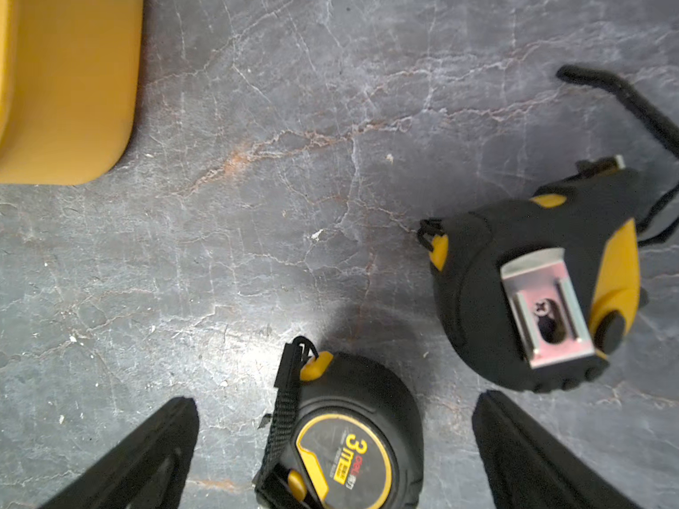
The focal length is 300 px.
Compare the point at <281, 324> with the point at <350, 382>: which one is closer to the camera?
The point at <350, 382>.
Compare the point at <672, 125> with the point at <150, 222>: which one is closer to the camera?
The point at <672, 125>.
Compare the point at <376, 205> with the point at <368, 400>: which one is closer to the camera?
The point at <368, 400>.
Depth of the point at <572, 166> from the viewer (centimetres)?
12.0 cm.
